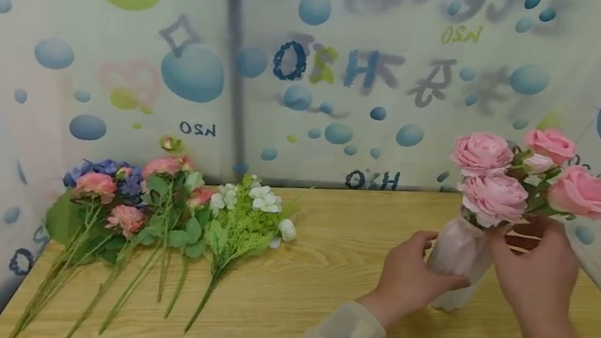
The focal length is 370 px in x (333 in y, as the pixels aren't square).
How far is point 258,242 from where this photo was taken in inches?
25.98

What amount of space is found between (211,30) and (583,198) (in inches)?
22.24

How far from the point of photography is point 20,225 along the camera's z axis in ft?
1.916

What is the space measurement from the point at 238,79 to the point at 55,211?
455 mm

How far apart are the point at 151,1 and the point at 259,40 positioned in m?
0.190

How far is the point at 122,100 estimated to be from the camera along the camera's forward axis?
0.694 m

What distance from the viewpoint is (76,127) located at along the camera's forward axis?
69.7 cm

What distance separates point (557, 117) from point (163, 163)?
2.524 feet

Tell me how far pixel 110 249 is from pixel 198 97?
0.346 metres

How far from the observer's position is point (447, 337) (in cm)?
60.7

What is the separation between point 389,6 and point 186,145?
50.3cm

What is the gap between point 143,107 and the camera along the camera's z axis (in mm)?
712

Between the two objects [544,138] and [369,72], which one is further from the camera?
[369,72]

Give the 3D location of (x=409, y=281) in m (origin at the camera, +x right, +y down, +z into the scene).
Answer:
(0.148, 0.169, 0.532)

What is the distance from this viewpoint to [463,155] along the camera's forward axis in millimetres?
479

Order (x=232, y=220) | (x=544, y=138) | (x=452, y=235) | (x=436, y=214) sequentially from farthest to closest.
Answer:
(x=436, y=214), (x=232, y=220), (x=452, y=235), (x=544, y=138)

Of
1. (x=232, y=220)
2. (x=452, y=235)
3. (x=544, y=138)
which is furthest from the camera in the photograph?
(x=232, y=220)

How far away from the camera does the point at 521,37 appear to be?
632 millimetres

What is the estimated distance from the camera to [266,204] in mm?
678

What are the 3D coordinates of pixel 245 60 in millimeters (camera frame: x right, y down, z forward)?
(-99, -216, 634)

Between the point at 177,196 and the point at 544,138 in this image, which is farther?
the point at 177,196

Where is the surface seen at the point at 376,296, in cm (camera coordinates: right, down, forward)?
(10.1, 18.9, 52.5)
